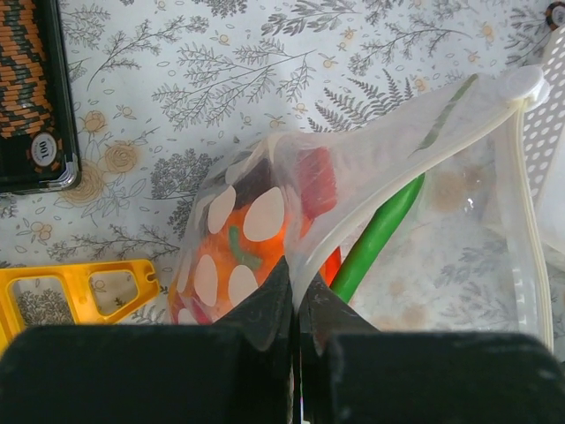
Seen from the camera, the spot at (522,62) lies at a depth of 44.2 cm.
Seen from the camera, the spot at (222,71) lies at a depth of 37.5 cm.
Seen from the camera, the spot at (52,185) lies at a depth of 30.7 cm.
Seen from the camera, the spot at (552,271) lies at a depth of 43.5 cm.
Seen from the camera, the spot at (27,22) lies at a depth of 31.1 cm.
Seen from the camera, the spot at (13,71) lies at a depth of 30.1 cm.
